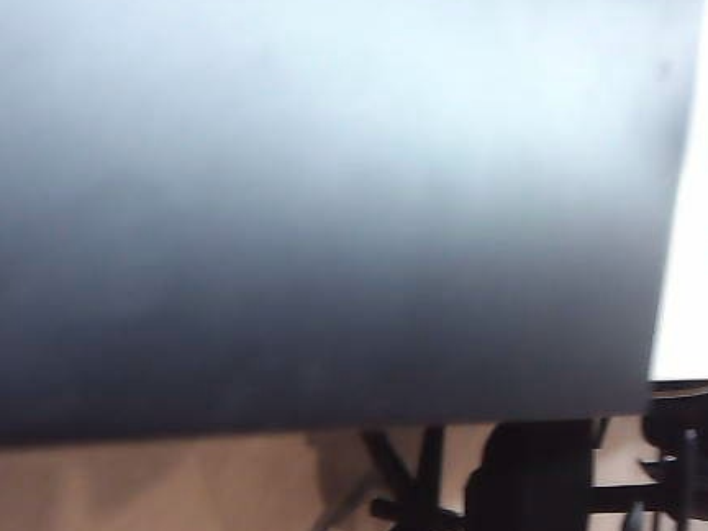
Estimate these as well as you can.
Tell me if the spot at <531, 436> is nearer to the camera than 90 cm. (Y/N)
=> N.
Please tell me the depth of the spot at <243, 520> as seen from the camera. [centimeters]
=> ~129.2 cm.
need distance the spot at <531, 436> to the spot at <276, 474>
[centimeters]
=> ~47.3 cm.
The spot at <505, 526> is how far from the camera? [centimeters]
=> ~133.7 cm.
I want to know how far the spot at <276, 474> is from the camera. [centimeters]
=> ~136.7 cm.
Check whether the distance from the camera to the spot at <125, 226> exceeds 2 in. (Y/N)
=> Y.
